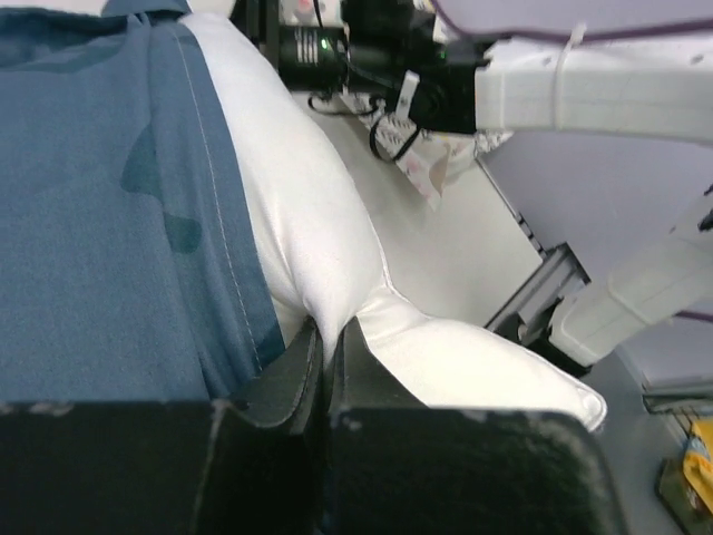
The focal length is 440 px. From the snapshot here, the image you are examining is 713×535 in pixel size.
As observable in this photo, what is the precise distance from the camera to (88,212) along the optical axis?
139 millimetres

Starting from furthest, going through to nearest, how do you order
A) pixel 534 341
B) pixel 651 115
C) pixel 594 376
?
1. pixel 594 376
2. pixel 534 341
3. pixel 651 115

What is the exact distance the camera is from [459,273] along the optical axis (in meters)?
0.617

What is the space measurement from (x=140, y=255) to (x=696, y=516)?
916mm

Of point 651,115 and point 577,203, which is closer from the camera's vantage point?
point 651,115

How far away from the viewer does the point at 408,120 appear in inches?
14.36

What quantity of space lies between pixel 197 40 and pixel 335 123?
41.9cm

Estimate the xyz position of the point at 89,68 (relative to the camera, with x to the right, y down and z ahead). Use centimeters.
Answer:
(-10.7, -8.2, 17.5)

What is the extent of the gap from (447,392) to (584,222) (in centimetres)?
68.7

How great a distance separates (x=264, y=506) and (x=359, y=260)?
3.61 inches

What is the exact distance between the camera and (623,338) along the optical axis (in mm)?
399

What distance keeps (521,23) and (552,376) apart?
66.2cm

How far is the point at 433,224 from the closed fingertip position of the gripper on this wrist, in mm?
495

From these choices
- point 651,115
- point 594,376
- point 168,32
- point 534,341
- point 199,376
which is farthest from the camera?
point 594,376

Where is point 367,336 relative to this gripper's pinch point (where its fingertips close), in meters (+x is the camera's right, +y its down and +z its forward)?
(0.009, 0.003, -0.012)

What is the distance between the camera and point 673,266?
0.336m

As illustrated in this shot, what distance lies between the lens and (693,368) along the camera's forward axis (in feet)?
2.273

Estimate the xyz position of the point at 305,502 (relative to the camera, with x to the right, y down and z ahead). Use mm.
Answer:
(-7, 34, 65)

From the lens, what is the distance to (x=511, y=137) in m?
0.734

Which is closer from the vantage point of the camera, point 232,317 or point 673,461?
point 232,317

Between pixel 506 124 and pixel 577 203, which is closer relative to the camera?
pixel 506 124

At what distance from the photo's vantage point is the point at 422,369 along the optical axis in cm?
14.2

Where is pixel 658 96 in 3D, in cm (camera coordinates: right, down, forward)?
(19.3, -11.1, 27.3)

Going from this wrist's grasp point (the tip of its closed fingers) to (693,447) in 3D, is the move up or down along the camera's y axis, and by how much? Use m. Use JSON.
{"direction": "down", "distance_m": 0.281}

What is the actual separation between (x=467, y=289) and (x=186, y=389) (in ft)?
1.762

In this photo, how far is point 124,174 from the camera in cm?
14.7

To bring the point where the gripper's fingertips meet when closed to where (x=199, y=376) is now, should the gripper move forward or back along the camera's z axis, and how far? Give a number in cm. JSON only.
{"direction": "back", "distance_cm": 2.9}
